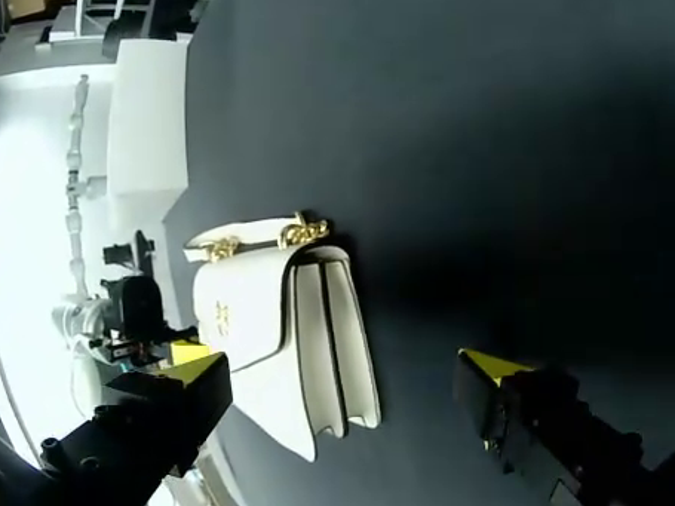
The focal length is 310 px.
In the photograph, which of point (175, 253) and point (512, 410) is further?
point (175, 253)

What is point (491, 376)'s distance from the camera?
8.3 centimetres

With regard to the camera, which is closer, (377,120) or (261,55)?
(377,120)

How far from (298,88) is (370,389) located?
222 mm

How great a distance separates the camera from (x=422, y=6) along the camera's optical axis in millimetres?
127

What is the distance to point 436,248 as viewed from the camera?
0.489 feet

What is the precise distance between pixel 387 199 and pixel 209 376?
0.124m

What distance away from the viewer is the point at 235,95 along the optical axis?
30.6 cm

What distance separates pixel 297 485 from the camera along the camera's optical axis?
330 millimetres

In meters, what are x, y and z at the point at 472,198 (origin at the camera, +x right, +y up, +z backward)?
(0.061, 0.024, -0.130)

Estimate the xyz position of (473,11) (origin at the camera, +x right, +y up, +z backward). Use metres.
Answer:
(0.065, 0.115, -0.106)

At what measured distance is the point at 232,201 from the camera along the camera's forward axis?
332 millimetres

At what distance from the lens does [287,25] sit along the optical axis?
0.721 feet

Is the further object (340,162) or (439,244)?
(340,162)

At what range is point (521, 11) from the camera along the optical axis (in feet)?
0.293

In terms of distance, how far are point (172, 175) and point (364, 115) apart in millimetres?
410

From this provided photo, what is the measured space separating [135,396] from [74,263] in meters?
2.086

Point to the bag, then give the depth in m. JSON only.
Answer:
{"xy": [282, 330], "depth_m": 0.168}
